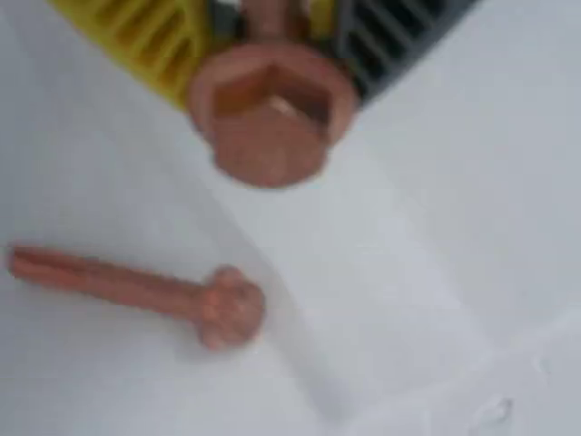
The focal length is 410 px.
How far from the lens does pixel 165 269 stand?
8.45 inches

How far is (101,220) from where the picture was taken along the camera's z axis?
203 millimetres

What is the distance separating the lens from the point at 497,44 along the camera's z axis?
0.726ft

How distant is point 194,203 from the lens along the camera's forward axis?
210 mm

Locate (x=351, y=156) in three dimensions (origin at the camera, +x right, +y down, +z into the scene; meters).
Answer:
(0.038, -0.030, 0.220)

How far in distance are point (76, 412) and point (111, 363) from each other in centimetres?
3.4

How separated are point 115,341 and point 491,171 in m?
0.228

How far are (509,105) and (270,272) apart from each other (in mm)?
162

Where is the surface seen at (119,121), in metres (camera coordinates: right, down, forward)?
(-0.075, -0.043, 0.194)

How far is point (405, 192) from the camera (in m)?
0.231

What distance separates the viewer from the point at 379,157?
22.3cm

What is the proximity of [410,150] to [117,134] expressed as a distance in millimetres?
151

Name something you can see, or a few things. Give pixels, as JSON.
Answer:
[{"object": "copper hex-headed bolt", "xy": [270, 114]}]

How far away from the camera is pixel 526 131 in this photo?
0.773 ft

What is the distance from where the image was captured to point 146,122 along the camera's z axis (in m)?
0.196
